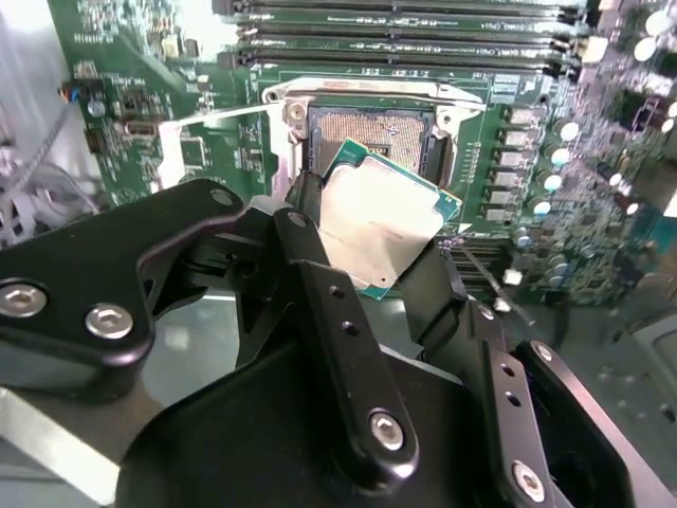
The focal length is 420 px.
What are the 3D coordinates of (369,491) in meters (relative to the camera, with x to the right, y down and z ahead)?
(0.005, 0.034, 0.058)

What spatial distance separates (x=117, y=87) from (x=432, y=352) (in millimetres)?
187

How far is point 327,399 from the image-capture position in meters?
0.066

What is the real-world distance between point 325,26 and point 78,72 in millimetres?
119

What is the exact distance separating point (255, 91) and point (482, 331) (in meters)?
0.151

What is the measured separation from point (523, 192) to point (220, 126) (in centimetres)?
15.8

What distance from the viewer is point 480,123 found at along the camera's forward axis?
199 mm

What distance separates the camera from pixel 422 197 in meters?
0.141

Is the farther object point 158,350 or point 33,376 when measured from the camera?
point 158,350

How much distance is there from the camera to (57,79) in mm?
210

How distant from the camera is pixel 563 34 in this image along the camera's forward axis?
0.172 meters

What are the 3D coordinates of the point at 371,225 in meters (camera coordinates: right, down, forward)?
(0.012, -0.009, 0.146)

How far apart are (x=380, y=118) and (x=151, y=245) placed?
0.474ft

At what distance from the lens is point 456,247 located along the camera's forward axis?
23.8 cm

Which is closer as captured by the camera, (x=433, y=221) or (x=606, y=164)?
(x=433, y=221)

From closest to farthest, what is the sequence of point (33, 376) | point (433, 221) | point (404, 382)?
point (33, 376) < point (404, 382) < point (433, 221)

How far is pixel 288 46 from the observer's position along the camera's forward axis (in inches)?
7.15

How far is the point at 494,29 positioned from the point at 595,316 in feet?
0.595

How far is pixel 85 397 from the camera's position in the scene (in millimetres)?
60

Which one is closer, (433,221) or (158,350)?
(433,221)

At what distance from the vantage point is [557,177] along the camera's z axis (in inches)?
8.07

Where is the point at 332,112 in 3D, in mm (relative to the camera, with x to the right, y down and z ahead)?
(-2, -65, 197)

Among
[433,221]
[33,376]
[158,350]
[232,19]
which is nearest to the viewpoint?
[33,376]
